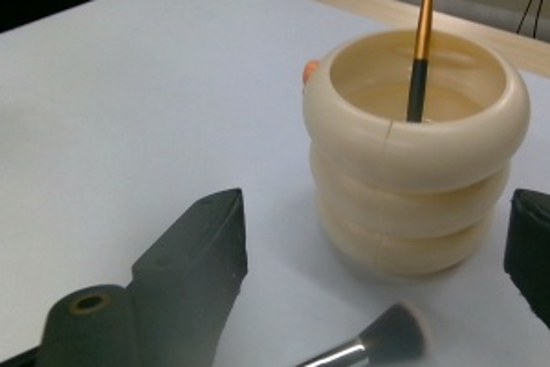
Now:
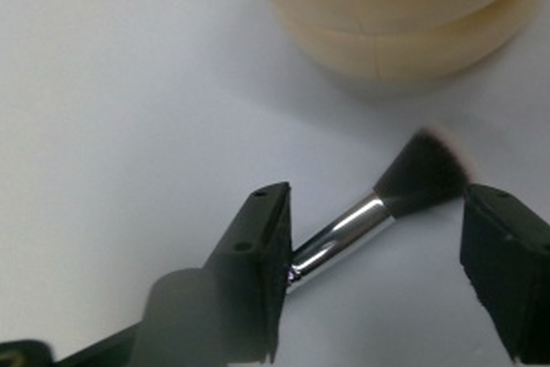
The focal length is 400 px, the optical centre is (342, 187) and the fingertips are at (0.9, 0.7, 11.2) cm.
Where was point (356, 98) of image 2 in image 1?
[354, 275]
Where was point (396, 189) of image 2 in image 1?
[374, 338]
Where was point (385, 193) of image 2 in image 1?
[368, 339]
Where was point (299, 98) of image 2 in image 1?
[315, 266]
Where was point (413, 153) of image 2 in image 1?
[391, 315]
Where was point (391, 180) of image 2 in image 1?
[374, 331]
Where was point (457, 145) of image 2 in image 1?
[420, 320]
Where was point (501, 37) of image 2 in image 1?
[455, 258]
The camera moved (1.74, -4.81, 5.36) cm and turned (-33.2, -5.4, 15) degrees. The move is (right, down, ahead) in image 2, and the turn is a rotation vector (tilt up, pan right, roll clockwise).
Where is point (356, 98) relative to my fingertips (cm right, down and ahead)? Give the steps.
Match in image 1: (354, 275)
Lens distortion: small
With the camera's turn undone = (354, 275) rotated by (33.2, 5.4, -15) degrees = (386, 25)
Shift in y = 25 − 98 = -73 px
Pixels from centre = 25 − 187 = -162 px
Depth = (focal length × move down − pixels from centre × move ahead) ÷ shift = (400 × (-4.81) − (-162) × 5.36) ÷ (-73) = (-1924 − (-868.32)) ÷ (-73) = -1055.68 ÷ (-73) = 14.5 cm
Right of the camera = (x − centre x) × depth ÷ focal length = (356 − 342) × 14.5 ÷ 400 = 0.5 cm
Down from the camera = (y − centre y) × depth ÷ focal length = (98 − 187) × 14.5 ÷ 400 = -3.2 cm
Offset = (right, down, depth) − fingertips = (0.5, -3.2, 14.5) − (0.9, 0.7, 11.2) = (-0.4, -3.9, 3.3) cm
Between the fingers? no
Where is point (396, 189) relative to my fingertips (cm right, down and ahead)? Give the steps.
Match in image 1: (374, 338)
Lens distortion: small
With the camera's turn undone = (374, 338) rotated by (33.2, 5.4, -15) degrees = (418, 83)
Shift in y = 83 − 189 = -106 px
Pixels from centre = 83 − 187 = -104 px
Depth = (focal length × move down − pixels from centre × move ahead) ÷ shift = (400 × (-4.81) − (-104) × 5.36) ÷ (-106) = (-1924 − (-557.44)) ÷ (-106) = -1366.56 ÷ (-106) = 12.9 cm
Right of the camera = (x − centre x) × depth ÷ focal length = (396 − 342) × 12.9 ÷ 400 = 1.7 cm
Down from the camera = (y − centre y) × depth ÷ focal length = (189 − 187) × 12.9 ÷ 400 = 0.1 cm
Offset = (right, down, depth) − fingertips = (1.7, 0.1, 12.9) − (0.9, 0.7, 11.2) = (0.8, -0.6, 1.7) cm
Between the fingers? no
